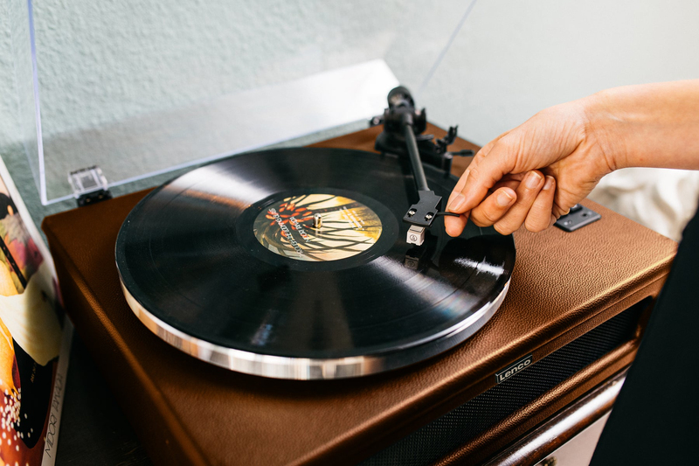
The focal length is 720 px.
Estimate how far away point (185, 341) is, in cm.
45.7
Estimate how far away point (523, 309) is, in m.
0.524
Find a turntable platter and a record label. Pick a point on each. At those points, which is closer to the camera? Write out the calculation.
Turntable platter: pixel (305, 267), depth: about 52.1 cm
Record label: pixel (317, 227), depth: about 57.9 cm
Compare the depths: 52.1 < 57.9
Closer: turntable platter
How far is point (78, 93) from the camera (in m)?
0.687
